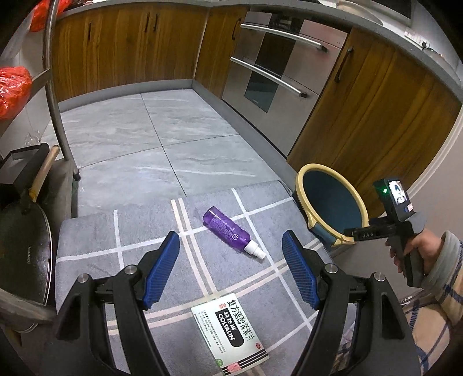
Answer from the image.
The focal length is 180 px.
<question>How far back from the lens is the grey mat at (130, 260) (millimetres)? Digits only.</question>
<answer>236</answer>
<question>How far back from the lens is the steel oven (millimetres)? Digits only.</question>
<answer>640</answer>
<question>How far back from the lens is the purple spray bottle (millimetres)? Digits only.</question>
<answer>291</answer>
